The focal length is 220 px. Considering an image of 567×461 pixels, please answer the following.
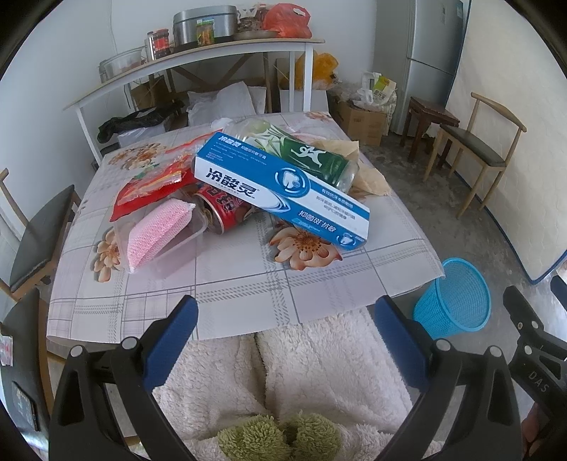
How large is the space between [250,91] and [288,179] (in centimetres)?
131.6

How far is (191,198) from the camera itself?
0.230m

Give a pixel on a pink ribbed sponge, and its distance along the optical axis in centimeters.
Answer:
(155, 231), 17.7 centimeters

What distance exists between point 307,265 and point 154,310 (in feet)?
0.581

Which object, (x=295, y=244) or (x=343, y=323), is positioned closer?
(x=343, y=323)

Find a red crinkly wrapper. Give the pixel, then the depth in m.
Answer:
(152, 181), 0.212 m

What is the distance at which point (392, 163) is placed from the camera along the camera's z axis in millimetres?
1268

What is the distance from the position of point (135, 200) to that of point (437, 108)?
1.706 metres

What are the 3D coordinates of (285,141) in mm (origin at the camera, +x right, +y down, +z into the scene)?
(2, -124, 258)

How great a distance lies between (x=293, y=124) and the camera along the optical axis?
49.6 centimetres

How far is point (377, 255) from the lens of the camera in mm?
243

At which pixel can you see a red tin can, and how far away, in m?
(223,209), 0.223 m

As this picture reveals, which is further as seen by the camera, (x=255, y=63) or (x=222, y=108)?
(x=255, y=63)

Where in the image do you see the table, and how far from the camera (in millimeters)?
[247, 283], 221 millimeters

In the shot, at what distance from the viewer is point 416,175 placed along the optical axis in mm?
1193

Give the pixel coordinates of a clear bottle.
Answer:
(301, 156)

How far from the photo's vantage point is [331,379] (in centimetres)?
17.4

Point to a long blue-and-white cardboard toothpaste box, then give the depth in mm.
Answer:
(279, 184), 209 mm

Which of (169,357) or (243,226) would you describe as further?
(243,226)

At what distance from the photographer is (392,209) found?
0.294m

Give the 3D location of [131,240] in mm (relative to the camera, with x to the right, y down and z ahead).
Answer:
(-150, 2, 176)

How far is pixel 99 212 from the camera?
304mm

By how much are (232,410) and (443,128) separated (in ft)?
4.603
